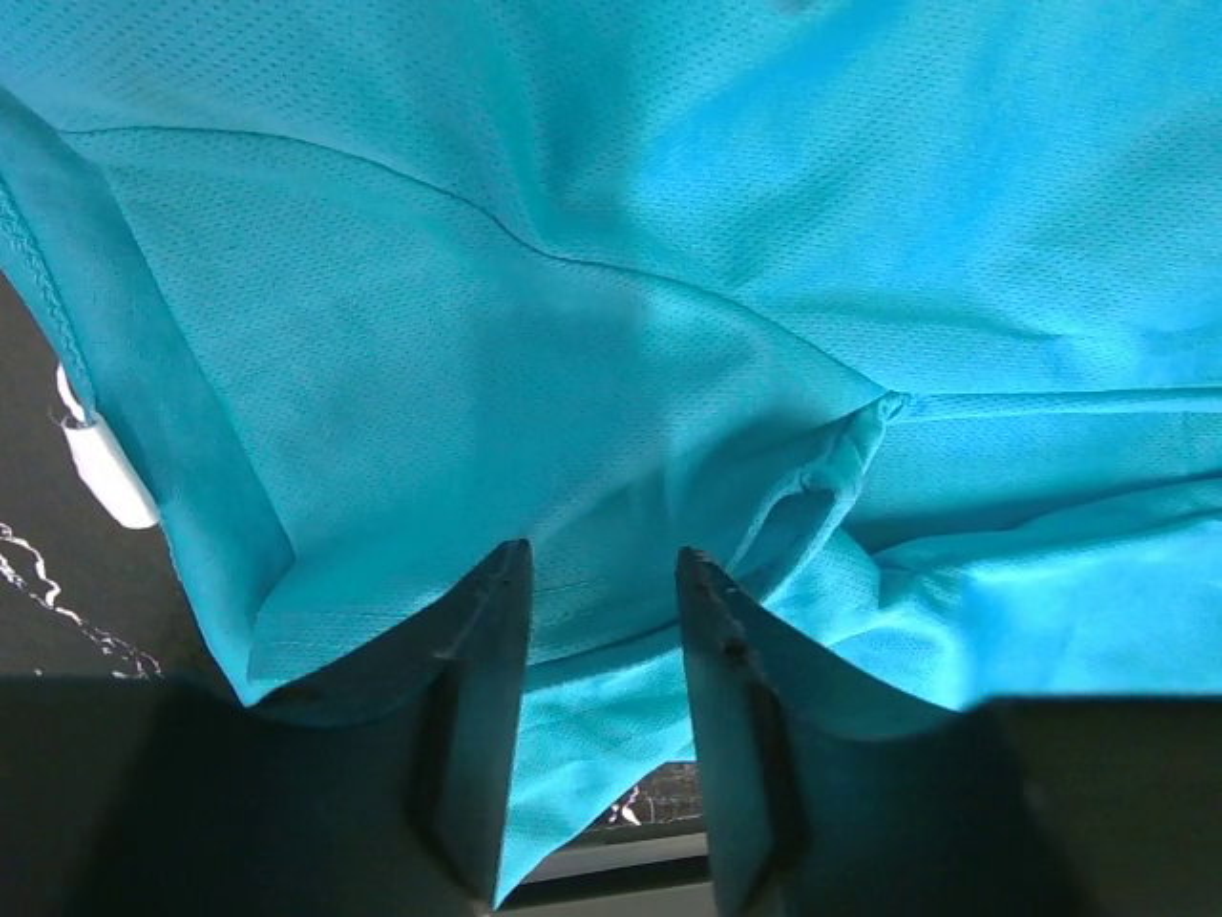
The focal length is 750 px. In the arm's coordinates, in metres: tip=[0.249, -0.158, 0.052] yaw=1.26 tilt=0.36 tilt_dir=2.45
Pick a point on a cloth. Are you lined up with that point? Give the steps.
Cloth: at (829, 295)
Where the gripper would land: (587, 481)
Gap right in the picture ≈ 0.051 m
Gap up in the picture ≈ 0.045 m
Picture right, in the arm's axes = (cos(yaw), sin(yaw)) = (cos(1.26), sin(1.26)) = (0.306, 0.952)
Picture up, in the arm's axes = (-sin(yaw), cos(yaw)) = (-0.952, 0.306)
Move = gap right × picture right + gap up × picture up = 0.051 × (0.306, 0.952) + 0.045 × (-0.952, 0.306) = (-0.027, 0.062) m
New position = tip + move = (0.249, -0.158) + (-0.027, 0.062) = (0.222, -0.096) m
Distance to move = √((-0.027)² + 0.062²) = 0.068 m
Lined up (within 0.02 m)? 0.068 ≥ 0.02, so no
